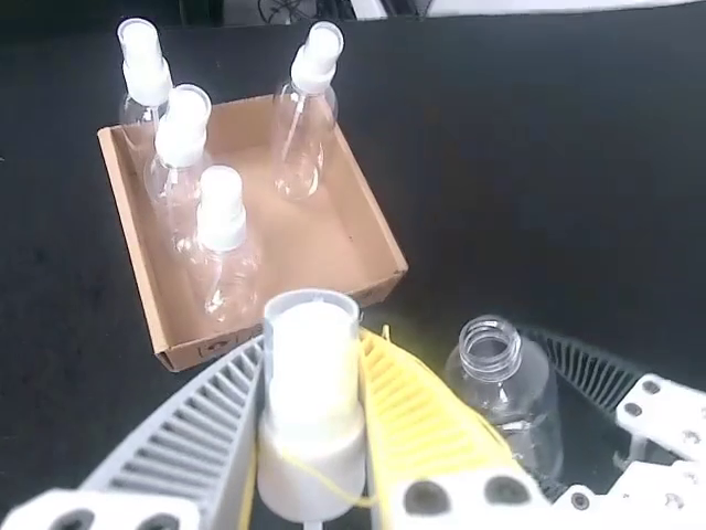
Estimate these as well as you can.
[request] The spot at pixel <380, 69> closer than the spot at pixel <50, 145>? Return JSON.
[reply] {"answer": false}
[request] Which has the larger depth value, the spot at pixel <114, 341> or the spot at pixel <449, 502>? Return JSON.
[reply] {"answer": "spot at pixel <114, 341>"}
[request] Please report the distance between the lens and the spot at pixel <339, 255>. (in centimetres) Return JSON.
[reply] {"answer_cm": 37.5}
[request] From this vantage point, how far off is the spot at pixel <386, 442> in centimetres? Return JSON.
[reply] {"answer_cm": 9.4}
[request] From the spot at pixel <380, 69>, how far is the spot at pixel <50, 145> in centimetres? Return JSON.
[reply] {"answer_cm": 28.6}
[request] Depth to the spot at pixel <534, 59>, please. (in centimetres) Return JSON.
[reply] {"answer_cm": 50.9}
